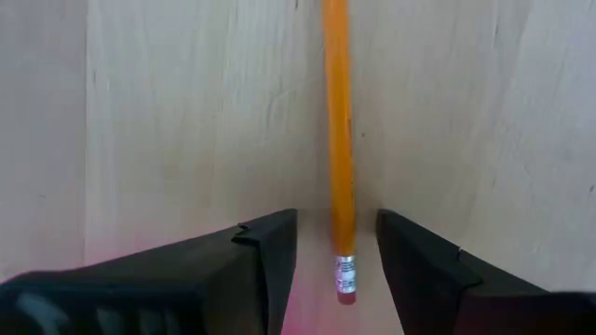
**Question:** Tell me how far into the scene the orange pencil at x=337, y=140 sits, measured from the camera.
A) 2.1 inches
B) 1.2 inches
C) 0.7 inches
D) 3.8 inches
**Answer:** D) 3.8 inches

**Question:** Distance from camera to the spot at pixel x=534, y=141: does it exceed 9.1 inches?
A) No
B) Yes
**Answer:** A) No

**Question:** how far away is the spot at pixel x=203, y=162 from the camera in this shot
A) 8.0 inches
B) 4.1 inches
**Answer:** B) 4.1 inches

**Question:** Can you tell how far the spot at pixel x=215, y=20 is from the camera?
A) 2.0 inches
B) 3.7 inches
C) 7.0 inches
**Answer:** B) 3.7 inches

